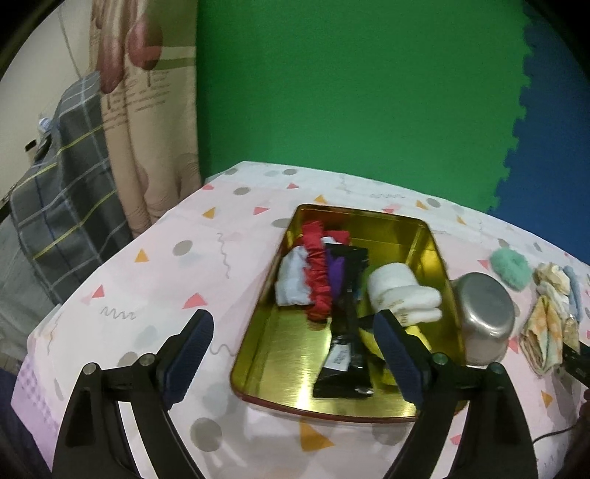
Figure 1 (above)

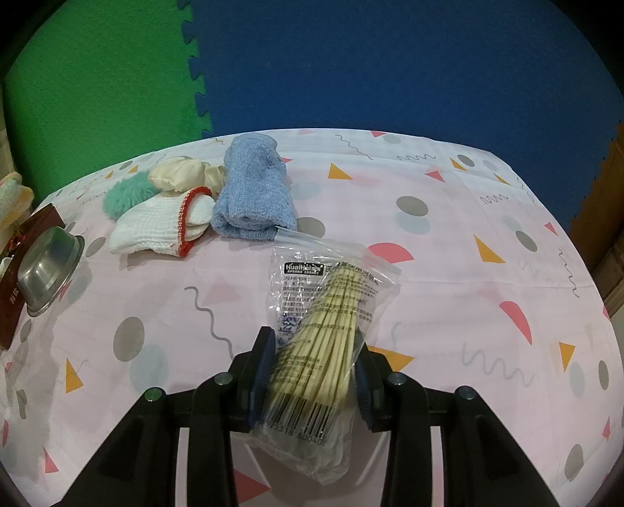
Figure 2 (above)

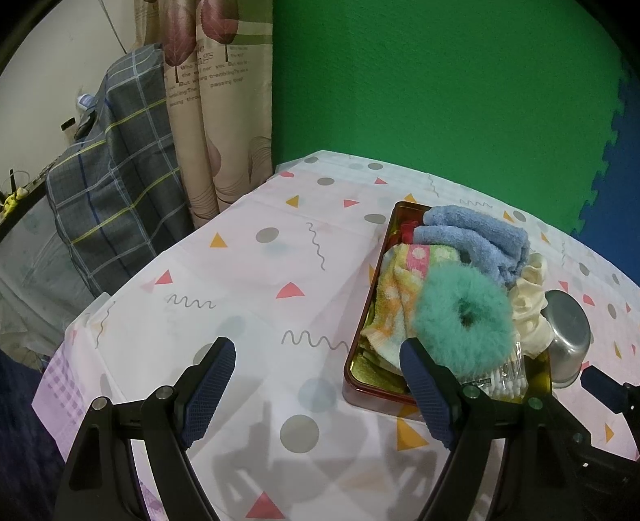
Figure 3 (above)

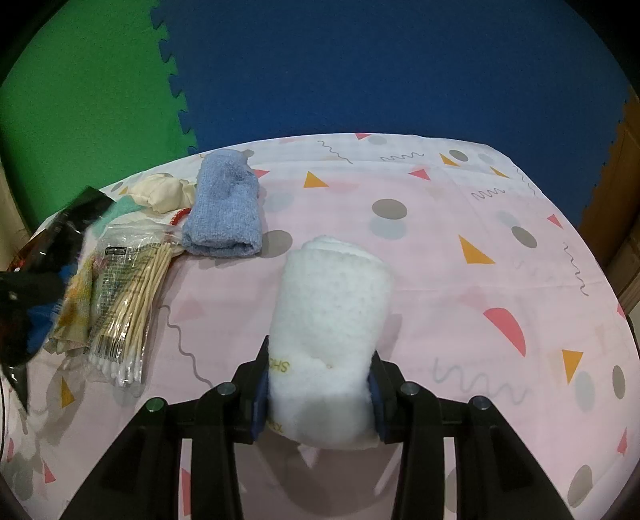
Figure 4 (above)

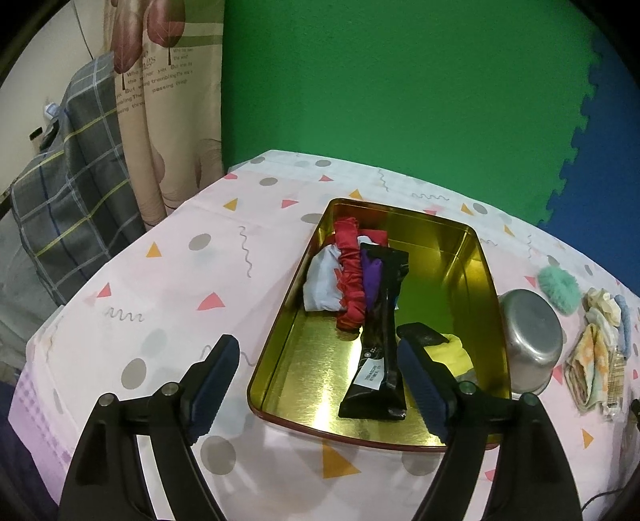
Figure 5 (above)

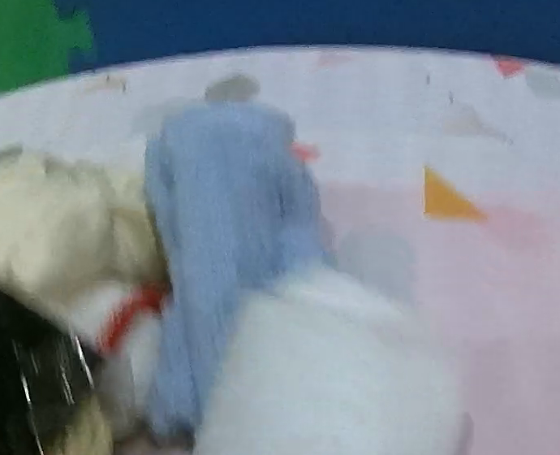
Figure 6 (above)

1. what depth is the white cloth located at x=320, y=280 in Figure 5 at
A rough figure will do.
222 mm.
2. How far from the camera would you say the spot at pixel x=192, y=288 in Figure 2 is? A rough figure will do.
150 mm.
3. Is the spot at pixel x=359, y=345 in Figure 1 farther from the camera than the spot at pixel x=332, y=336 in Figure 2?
Yep.
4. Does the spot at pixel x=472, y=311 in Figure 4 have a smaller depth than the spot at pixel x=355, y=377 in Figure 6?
Nope.
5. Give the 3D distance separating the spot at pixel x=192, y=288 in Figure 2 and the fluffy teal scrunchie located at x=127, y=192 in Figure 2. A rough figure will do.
170 mm.
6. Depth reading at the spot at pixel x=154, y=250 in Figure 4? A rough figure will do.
150 mm.
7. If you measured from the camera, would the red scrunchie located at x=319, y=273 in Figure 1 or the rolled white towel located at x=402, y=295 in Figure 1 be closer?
The rolled white towel.
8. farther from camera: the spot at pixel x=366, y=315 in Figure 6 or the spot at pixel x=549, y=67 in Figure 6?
The spot at pixel x=549, y=67 in Figure 6.
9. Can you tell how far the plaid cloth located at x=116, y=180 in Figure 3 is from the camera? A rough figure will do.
431 mm.
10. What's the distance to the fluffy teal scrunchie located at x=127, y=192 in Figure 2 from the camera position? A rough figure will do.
205 mm.
